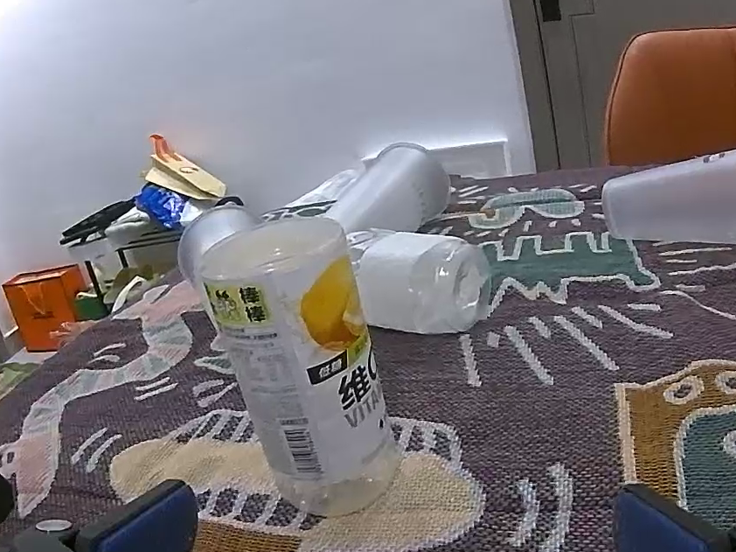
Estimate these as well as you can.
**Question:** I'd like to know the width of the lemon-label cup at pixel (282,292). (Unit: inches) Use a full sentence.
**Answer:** To grasp the lemon-label cup at pixel (282,292), the gripper must open about 2.3 inches.

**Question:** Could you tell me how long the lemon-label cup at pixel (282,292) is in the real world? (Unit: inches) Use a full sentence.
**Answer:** In the real world, the longest dimension of the lemon-label cup at pixel (282,292) is about 5.4 inches.

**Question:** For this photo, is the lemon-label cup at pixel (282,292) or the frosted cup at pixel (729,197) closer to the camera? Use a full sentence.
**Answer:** Weighing the lemon-label cup at pixel (282,292) against the frosted cup at pixel (729,197) for camera distance, the nearer is the lemon-label cup.

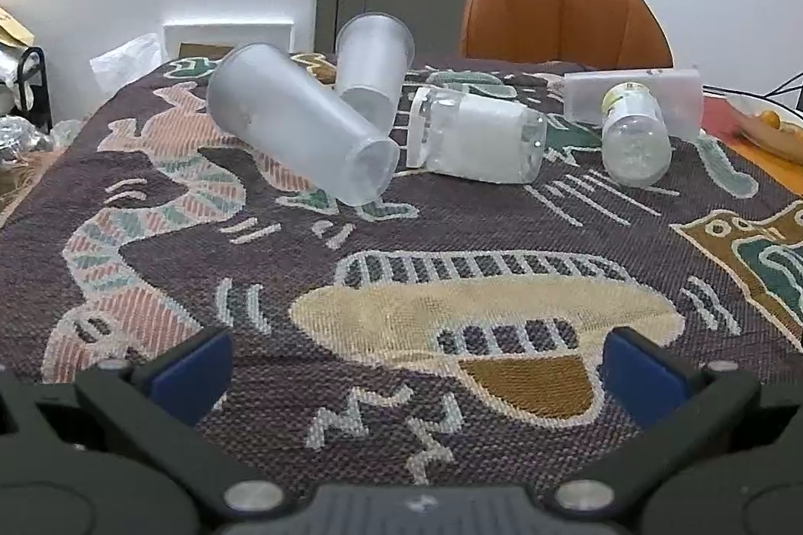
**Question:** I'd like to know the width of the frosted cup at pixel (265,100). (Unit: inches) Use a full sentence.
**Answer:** To grasp the frosted cup at pixel (265,100), the gripper must open about 2.5 inches.

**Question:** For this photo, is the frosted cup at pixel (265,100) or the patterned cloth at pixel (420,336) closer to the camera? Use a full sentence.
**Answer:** Weighing the frosted cup at pixel (265,100) against the patterned cloth at pixel (420,336) for camera distance, the nearer is the patterned cloth.

